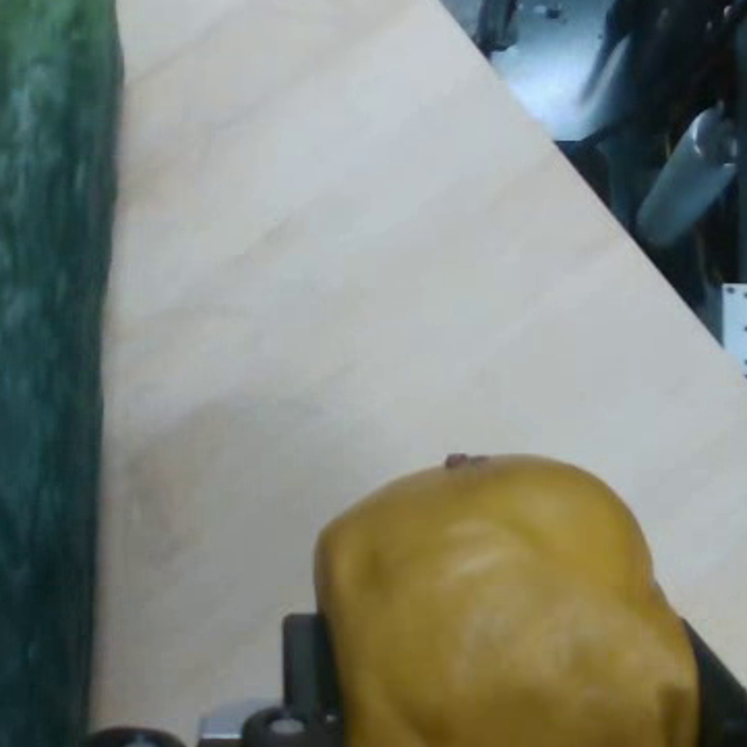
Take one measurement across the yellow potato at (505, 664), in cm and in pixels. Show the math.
Actual size ≈ 4.4 cm
Opposite edges: (336, 664), (696, 664)
Size in pixels = 696 - 336 = 360 px
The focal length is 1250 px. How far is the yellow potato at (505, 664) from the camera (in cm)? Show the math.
Depth = focal length · actual size / size in pixels = 1250 · 4.4 / 360 = 15.3 cm
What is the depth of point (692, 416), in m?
0.28
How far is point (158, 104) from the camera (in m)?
0.29
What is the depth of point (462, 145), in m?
0.29
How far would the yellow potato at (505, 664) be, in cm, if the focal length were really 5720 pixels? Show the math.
Depth = focal length · actual size / size in pixels = 5720 · 4.4 / 360 = 69.9 cm
